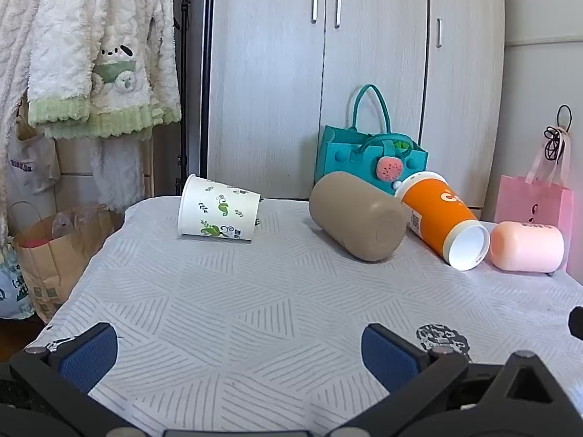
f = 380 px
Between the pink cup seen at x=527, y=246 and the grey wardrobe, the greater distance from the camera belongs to the grey wardrobe.
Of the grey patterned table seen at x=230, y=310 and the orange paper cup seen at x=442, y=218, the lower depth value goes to the grey patterned table.
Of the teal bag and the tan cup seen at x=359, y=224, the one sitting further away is the teal bag.
